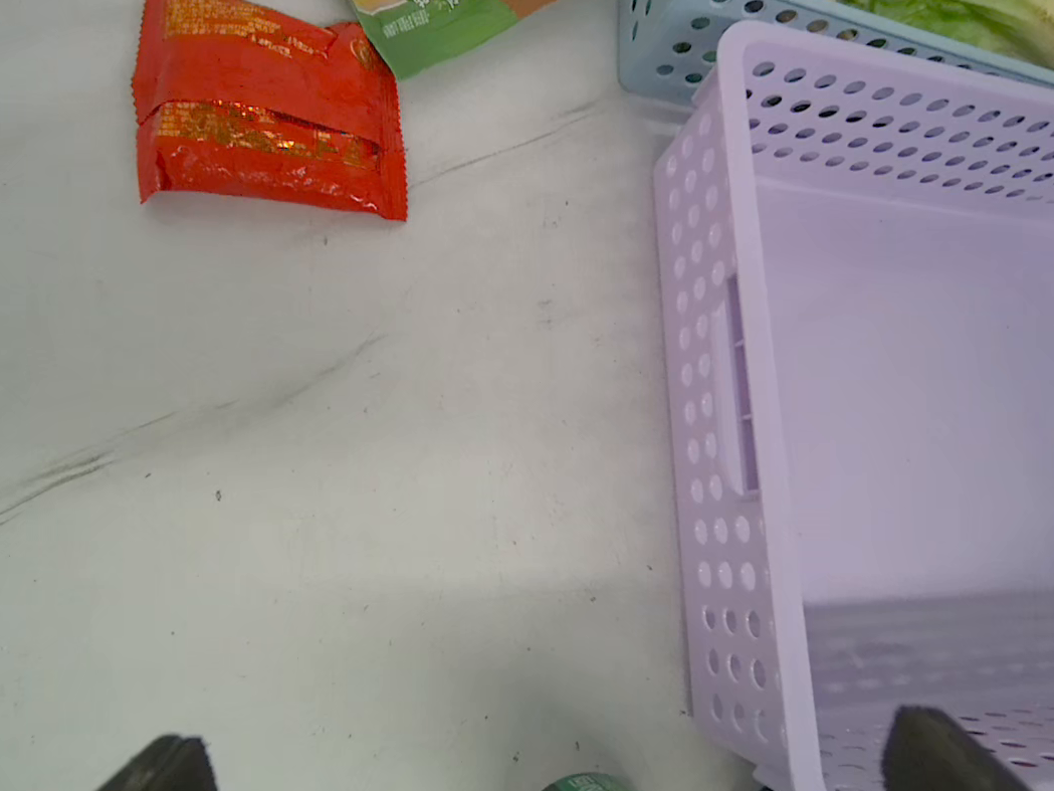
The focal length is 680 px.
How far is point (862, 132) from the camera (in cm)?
30.2
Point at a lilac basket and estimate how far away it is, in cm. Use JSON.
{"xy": [1042, 495], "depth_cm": 35.2}
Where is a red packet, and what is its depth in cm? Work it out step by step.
Location: (265, 97)
Edge pixels: (133, 86), (397, 106)
Span in the image = √((397 - 133)² + (106 - 86)²) = 265 px
Real span ≈ 9.7 cm
Distance from the camera = focal length · real span / span in the image = 680 · 9.7 / 265 = 24.9 cm
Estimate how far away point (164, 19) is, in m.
0.250
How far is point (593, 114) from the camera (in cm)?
32.1
